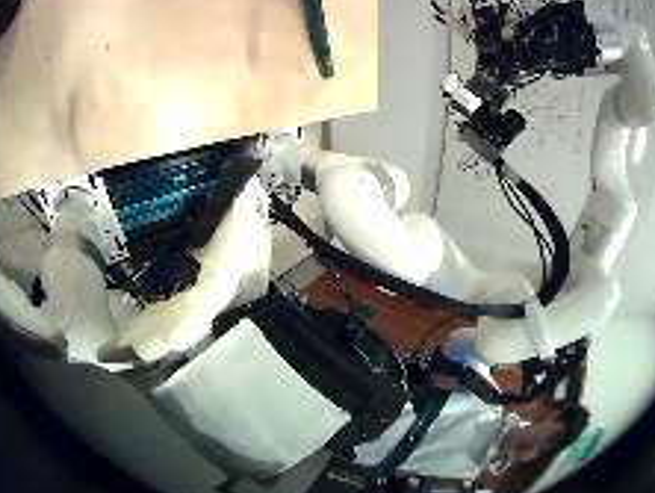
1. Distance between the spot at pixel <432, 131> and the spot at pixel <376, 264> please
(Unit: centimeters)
97.3 cm
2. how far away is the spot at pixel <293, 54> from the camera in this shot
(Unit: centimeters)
Depth: 34.4 cm.
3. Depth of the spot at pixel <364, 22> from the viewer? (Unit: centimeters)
That's 41.0 cm.
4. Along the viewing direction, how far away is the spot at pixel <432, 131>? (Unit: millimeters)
The spot at pixel <432, 131> sits about 942 mm away.
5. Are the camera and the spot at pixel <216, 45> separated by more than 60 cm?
Nope.
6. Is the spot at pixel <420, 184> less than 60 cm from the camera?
Nope.
